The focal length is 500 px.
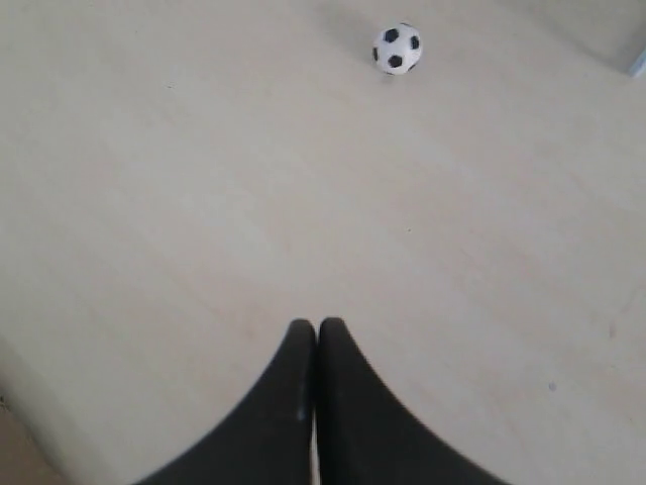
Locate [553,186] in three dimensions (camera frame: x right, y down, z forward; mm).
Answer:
(156, -24, 336)

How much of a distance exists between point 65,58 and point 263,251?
23.3cm

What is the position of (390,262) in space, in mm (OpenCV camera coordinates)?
(44, 26, 321)

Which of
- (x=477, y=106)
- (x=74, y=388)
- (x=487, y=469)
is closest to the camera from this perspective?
(x=487, y=469)

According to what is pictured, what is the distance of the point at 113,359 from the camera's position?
306mm

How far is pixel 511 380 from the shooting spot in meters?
0.291

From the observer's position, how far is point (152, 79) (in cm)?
38.6

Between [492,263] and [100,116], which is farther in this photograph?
[100,116]

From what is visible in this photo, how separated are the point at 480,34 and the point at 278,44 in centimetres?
15.8

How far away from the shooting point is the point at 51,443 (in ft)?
0.948

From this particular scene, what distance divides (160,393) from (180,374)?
15 millimetres

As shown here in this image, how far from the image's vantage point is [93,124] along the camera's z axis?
373 millimetres

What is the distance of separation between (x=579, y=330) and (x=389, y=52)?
22.8cm

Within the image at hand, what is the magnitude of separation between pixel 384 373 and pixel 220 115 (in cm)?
21.6

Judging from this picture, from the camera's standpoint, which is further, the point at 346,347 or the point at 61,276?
the point at 61,276

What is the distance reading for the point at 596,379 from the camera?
0.289 m

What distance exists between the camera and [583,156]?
0.344 metres

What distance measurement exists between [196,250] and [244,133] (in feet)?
0.306

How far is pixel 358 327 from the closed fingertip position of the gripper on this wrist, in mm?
191

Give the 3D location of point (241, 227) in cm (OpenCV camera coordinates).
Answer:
(-5.4, 0.4, 33.5)

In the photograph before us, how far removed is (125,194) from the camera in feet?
1.145

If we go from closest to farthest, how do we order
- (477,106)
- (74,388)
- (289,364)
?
(289,364)
(74,388)
(477,106)

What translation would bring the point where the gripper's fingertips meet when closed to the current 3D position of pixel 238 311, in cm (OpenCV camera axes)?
(-5.2, 2.5, 19.3)

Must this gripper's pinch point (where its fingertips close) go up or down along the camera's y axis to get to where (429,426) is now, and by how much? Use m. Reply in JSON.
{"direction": "down", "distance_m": 0.084}

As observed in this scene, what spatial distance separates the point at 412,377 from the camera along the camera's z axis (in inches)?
11.57

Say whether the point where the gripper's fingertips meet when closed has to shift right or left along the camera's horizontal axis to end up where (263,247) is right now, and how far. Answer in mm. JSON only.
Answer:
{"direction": "left", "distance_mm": 38}

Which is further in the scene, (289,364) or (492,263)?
(492,263)
